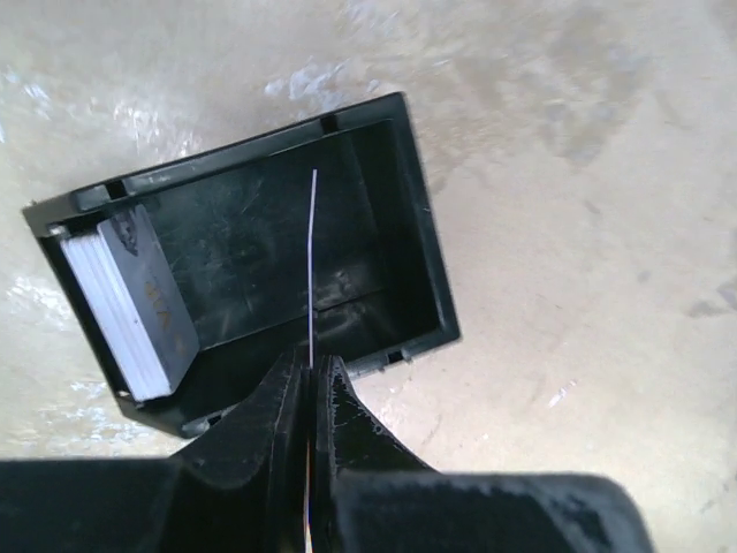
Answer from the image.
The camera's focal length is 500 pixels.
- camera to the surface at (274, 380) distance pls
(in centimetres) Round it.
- Approximately 11cm
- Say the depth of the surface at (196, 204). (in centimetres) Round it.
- Approximately 27cm
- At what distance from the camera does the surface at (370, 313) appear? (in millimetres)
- Approximately 282mm
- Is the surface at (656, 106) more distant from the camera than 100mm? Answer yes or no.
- Yes
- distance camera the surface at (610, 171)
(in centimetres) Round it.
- Approximately 33cm
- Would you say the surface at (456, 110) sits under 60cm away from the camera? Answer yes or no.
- Yes
